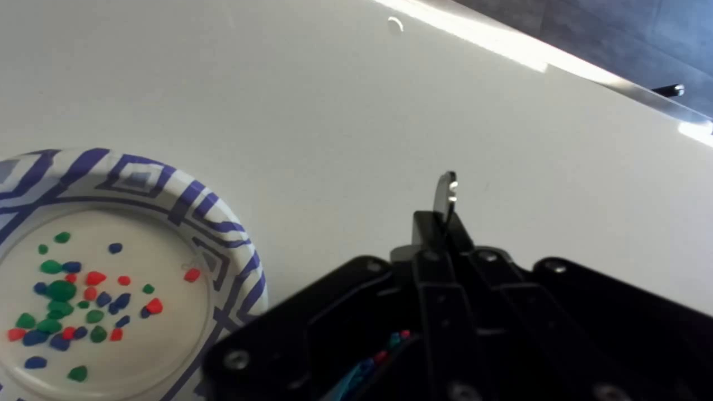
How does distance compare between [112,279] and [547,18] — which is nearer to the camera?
[112,279]

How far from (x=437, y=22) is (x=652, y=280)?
0.27 m

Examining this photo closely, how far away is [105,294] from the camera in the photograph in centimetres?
20.6

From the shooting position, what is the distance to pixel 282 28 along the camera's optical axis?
0.23 m

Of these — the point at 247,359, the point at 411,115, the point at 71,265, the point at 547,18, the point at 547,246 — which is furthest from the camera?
the point at 547,18

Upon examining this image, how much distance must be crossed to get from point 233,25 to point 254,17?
12 millimetres

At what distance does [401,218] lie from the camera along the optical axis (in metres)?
0.26

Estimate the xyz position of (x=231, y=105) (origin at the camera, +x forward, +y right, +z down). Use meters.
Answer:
(0.227, -0.069, -0.052)

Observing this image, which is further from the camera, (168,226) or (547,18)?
(547,18)

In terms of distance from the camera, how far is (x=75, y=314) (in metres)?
0.20

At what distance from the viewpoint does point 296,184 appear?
0.24 metres

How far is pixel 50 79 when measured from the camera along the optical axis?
20.1 cm

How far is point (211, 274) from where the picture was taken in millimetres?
220

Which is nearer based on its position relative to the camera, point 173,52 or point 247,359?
point 247,359

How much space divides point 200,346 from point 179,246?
5.4 cm

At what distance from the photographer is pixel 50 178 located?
0.565 ft

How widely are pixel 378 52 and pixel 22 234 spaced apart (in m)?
0.21

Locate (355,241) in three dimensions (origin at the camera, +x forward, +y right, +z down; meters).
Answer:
(0.253, -0.001, 0.025)

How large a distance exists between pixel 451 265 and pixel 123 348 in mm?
178

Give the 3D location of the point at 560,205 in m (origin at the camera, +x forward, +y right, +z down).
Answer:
(0.299, 0.149, 0.004)

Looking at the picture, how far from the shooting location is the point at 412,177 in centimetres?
26.2

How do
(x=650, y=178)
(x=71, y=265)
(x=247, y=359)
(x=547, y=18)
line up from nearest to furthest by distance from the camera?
(x=247, y=359), (x=71, y=265), (x=650, y=178), (x=547, y=18)

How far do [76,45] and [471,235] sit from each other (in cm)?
24.9
